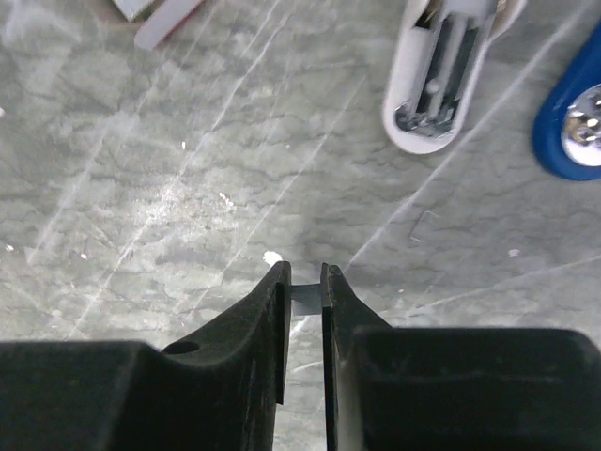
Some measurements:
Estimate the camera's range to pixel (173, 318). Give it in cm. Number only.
17.9
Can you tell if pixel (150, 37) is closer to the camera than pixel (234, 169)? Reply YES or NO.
YES
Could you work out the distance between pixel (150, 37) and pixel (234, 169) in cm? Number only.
5.0
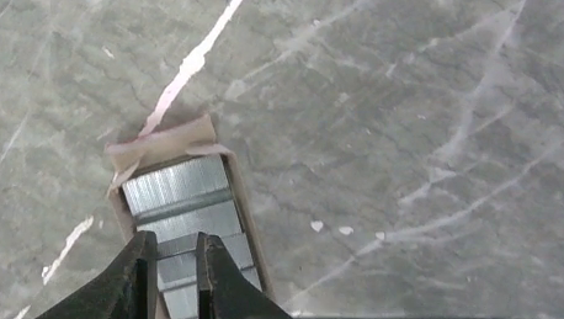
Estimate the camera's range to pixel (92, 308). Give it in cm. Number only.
8.5
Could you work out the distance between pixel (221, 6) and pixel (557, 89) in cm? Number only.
12.2
